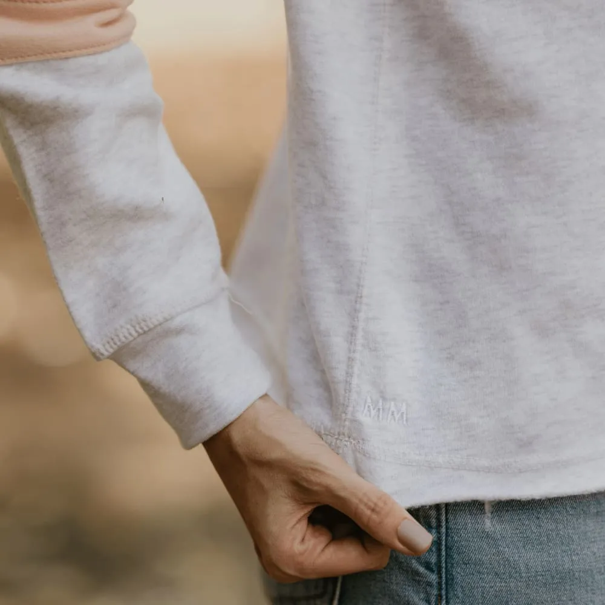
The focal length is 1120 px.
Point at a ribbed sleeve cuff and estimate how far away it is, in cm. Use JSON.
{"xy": [197, 371], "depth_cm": 61.9}
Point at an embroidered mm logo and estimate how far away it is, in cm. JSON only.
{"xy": [385, 411], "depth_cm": 59.5}
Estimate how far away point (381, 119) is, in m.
0.60
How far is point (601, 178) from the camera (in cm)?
57.4
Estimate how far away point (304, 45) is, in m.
0.59
